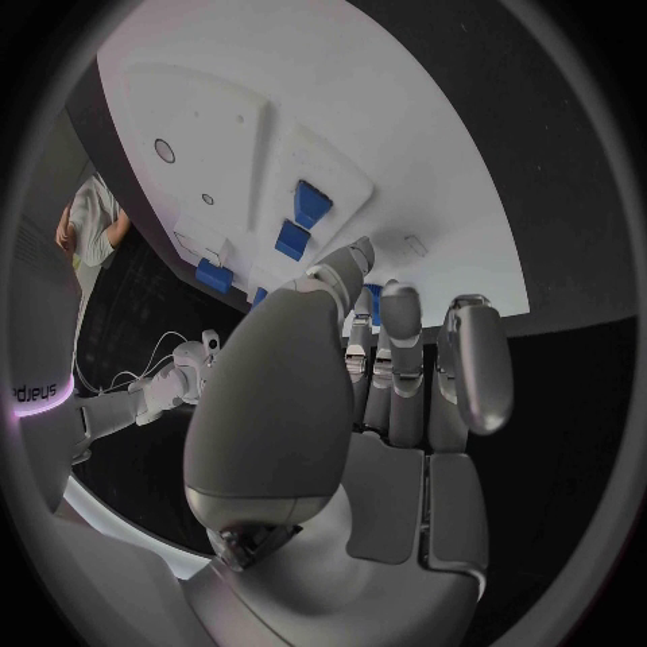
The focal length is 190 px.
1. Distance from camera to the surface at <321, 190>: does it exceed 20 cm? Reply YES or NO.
NO
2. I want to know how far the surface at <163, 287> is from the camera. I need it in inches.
Roughly 35.0 in.
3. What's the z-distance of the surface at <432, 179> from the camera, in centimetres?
Its depth is about 7.2 cm.
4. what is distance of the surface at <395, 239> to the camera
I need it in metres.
0.118 m from the camera.
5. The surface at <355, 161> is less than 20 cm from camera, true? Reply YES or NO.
YES
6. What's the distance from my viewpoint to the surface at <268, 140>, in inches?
Looks like 3.1 in.
